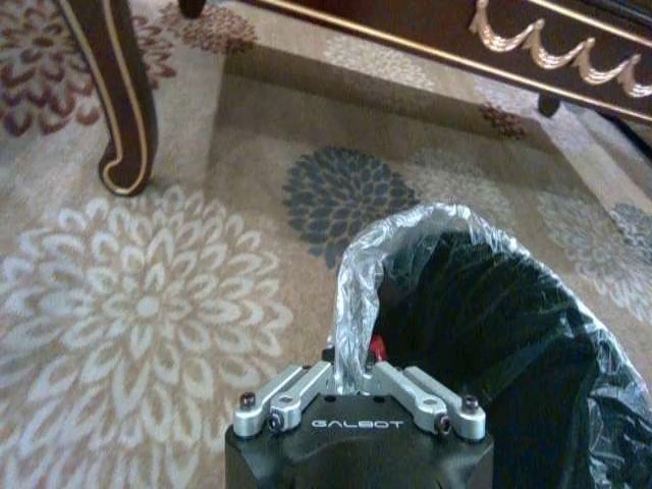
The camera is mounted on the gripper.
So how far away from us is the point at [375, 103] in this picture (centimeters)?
Approx. 108.2 centimeters

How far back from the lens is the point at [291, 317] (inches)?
Approx. 22.5 inches

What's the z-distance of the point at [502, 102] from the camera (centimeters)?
Approx. 141.1 centimeters

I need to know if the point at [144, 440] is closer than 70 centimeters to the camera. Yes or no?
Yes

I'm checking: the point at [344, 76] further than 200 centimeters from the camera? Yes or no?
No

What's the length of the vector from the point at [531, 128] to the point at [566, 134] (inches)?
Approx. 8.1 inches

